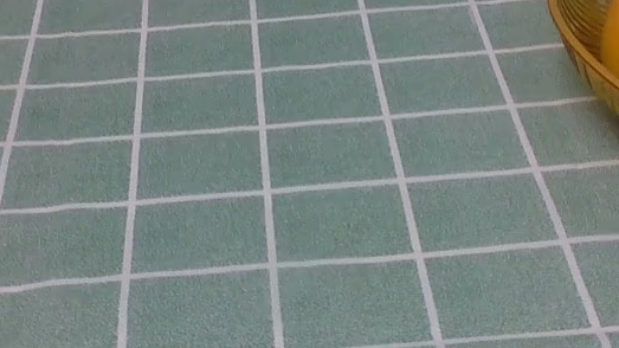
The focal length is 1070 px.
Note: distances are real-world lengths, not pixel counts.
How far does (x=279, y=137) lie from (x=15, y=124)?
0.099 m

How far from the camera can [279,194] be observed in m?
0.359

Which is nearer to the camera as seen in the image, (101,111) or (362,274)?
(362,274)

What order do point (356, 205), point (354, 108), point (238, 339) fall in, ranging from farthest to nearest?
point (354, 108) → point (356, 205) → point (238, 339)

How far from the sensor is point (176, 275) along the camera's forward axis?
332 millimetres

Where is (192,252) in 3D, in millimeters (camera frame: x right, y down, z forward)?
(-37, 25, 339)

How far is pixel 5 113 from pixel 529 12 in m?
0.211

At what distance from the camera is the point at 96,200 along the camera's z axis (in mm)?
361

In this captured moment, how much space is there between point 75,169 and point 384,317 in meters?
0.128

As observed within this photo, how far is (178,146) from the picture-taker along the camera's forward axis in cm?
38.2

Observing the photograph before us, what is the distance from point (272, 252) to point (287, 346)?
40 mm

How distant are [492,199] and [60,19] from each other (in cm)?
20.6

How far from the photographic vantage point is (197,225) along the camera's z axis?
349 mm

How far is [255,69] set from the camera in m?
0.419

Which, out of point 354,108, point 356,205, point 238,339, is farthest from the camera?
point 354,108

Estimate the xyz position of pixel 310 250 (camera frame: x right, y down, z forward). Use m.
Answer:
(0.000, 0.024, 0.338)

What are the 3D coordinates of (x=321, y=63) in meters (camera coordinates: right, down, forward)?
(0.005, -0.043, 0.419)

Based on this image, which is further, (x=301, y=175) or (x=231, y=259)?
(x=301, y=175)

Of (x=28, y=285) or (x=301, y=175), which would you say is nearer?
(x=28, y=285)

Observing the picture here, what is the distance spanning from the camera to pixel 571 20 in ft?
1.281

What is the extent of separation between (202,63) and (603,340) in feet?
0.642

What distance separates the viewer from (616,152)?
0.369 m

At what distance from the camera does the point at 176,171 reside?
0.371m
